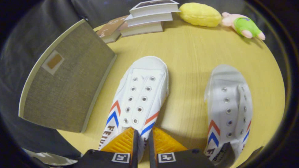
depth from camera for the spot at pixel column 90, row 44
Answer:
7.6 inches
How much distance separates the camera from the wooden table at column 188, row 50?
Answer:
9.5 inches
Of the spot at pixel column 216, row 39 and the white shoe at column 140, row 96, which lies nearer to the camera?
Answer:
the white shoe at column 140, row 96
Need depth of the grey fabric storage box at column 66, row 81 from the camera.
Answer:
6.0 inches
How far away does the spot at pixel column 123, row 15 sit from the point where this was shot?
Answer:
24.5 inches
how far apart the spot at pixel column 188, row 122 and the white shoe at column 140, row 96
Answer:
4.0 inches
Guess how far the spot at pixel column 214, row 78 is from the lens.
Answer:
5.4 inches
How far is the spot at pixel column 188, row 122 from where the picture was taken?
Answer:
6.2 inches
